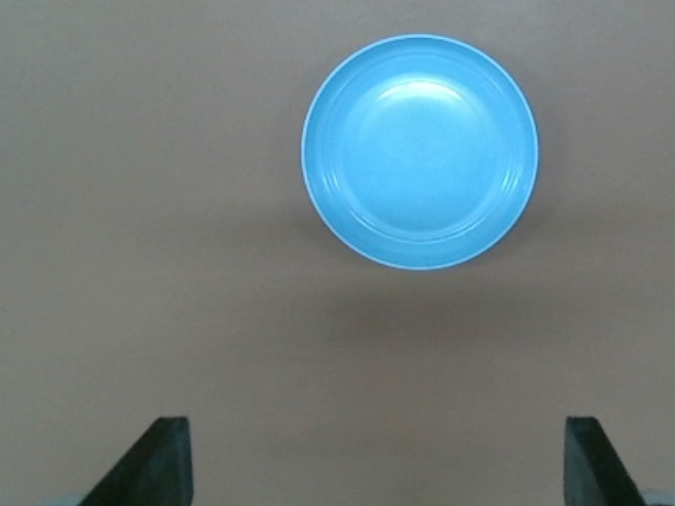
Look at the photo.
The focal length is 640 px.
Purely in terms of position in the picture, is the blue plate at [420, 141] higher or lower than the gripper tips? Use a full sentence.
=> In the picture, the blue plate at [420, 141] appears higher than the gripper tips.
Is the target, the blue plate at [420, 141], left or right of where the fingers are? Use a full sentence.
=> The side of the gripper that the blue plate at [420, 141] is on is the right.
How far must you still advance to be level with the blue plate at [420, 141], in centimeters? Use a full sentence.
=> The blue plate at [420, 141] lies ahead of the gripper tips, along the gripper axis, by 38.9 centimeters.
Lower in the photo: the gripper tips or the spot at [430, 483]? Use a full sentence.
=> In the photo, the spot at [430, 483] appears lower than the gripper tips.
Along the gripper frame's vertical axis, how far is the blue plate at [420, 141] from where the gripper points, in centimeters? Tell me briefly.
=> Go 7.0 centimeters up.
